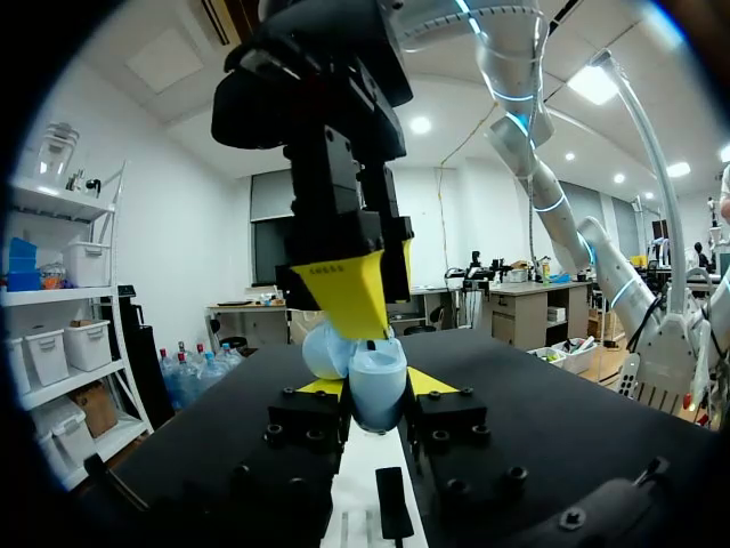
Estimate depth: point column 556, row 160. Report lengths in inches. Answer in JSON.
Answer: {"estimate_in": 91.8}
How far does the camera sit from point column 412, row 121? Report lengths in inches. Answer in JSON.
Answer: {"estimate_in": 79.6}
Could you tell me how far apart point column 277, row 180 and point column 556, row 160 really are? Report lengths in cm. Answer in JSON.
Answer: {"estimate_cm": 393.6}
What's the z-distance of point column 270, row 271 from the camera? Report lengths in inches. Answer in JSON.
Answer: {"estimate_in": 118.9}
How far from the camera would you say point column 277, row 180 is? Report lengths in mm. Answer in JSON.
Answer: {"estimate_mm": 2978}
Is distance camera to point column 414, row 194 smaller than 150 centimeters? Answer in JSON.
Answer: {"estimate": false}
